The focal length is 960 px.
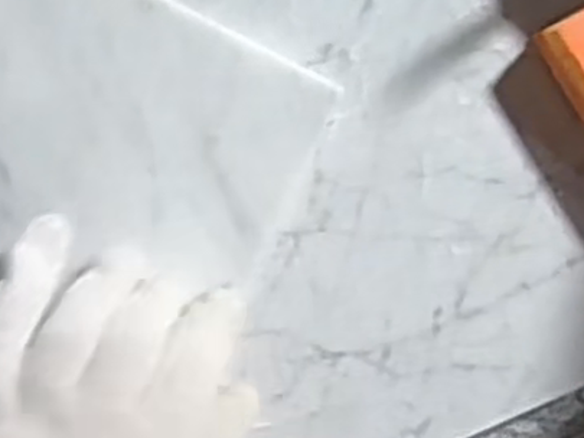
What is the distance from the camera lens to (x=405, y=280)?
0.41 m

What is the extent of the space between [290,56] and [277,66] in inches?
0.53

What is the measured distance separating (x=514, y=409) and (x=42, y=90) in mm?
235

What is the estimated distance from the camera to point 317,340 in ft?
1.31

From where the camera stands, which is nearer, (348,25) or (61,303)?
(61,303)

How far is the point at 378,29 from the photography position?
15.90 inches

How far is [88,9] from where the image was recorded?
0.37 meters

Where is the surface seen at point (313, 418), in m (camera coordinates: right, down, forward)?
(0.008, 0.079, 0.402)

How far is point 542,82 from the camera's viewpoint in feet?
1.35

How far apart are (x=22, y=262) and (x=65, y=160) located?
0.169 ft

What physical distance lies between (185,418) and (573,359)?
181 mm

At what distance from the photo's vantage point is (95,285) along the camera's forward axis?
1.146 ft

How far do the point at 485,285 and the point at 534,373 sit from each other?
0.139 feet

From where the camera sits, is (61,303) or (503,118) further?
(503,118)

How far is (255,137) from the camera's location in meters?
0.39

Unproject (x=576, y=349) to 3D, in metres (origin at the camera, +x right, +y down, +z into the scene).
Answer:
(0.118, 0.053, 0.427)

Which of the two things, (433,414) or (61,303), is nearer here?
(61,303)

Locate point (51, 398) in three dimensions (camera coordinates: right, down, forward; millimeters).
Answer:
(-80, 59, 319)

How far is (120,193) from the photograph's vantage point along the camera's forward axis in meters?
0.38

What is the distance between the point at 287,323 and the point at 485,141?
112mm

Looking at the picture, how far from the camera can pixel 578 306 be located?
42.4 centimetres
